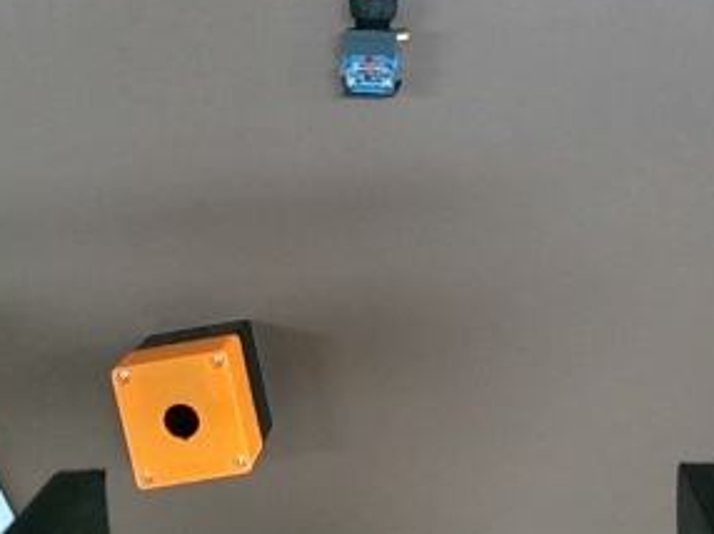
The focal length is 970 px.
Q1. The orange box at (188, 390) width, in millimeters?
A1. 88 millimeters

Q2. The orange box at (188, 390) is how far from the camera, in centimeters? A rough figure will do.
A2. 59 centimeters

